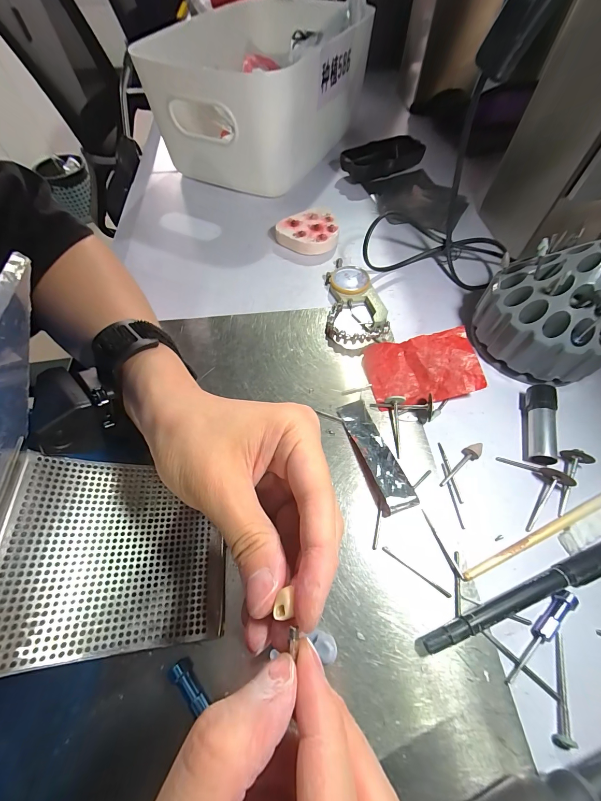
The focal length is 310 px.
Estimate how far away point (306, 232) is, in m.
0.339
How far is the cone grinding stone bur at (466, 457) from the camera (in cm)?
22.0
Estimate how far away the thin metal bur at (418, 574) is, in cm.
18.7
